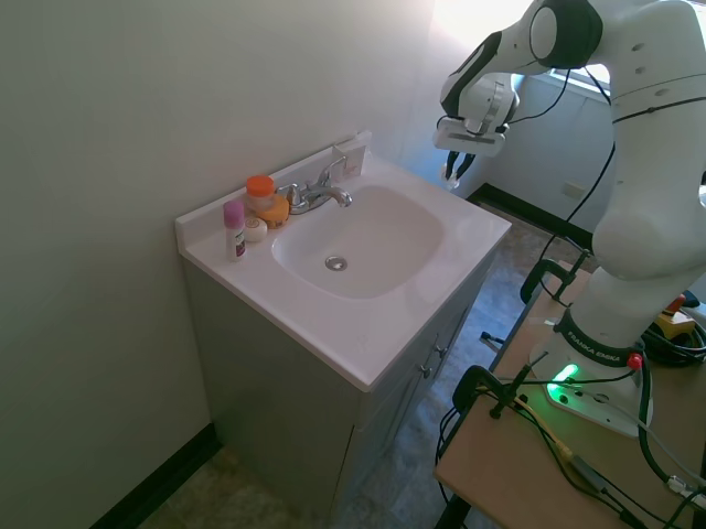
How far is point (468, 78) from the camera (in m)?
0.927
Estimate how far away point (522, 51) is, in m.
0.808
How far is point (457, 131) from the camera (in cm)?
116.8
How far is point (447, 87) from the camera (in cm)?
100.7
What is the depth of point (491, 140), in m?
1.198
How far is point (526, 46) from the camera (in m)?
0.797
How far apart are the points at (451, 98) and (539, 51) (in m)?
0.238
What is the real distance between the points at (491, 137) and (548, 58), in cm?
39.7
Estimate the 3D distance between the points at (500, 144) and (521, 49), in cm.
41.3
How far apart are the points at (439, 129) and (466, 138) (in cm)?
8.2
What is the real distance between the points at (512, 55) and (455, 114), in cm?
21.3
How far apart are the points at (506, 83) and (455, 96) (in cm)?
13.4
